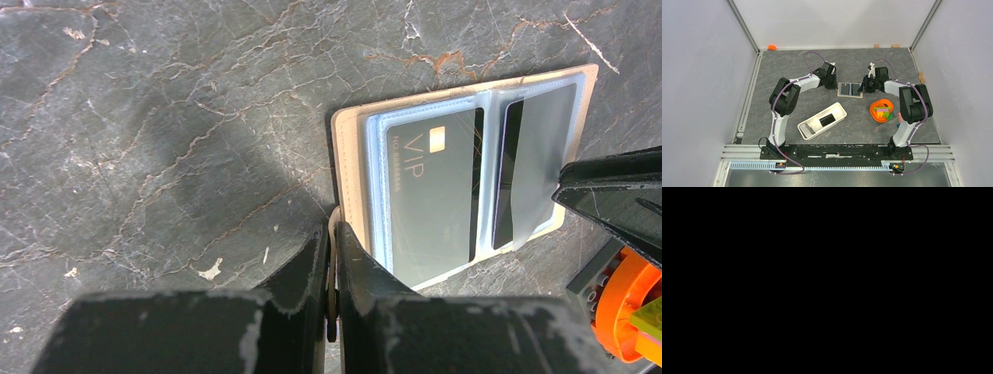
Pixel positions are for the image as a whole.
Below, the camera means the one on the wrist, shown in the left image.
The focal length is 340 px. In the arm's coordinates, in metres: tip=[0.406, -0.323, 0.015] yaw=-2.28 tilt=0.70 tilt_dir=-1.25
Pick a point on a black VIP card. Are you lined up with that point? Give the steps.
Black VIP card: pixel (432, 195)
Going straight down, the gripper lands at: (328, 226)
Offset right in the picture ≈ 0.054 m
Offset up in the picture ≈ 0.008 m
Picture right, in the arm's axes = (cos(yaw), sin(yaw)) = (cos(-2.28), sin(-2.28)) = (-0.651, -0.759)
Picture up, in the arm's axes = (-sin(yaw), cos(yaw)) = (0.759, -0.651)
Move = offset right * picture right + offset up * picture up = 0.054 * (-0.651, -0.759) + 0.008 * (0.759, -0.651) = (-0.029, -0.046) m
New position = tip + move = (0.406, -0.323) + (-0.029, -0.046) = (0.377, -0.369) m
Length of the move = sqrt((-0.029)^2 + (-0.046)^2) = 0.054 m
Lined up (within 0.02 m)? 0.054 >= 0.02, so no
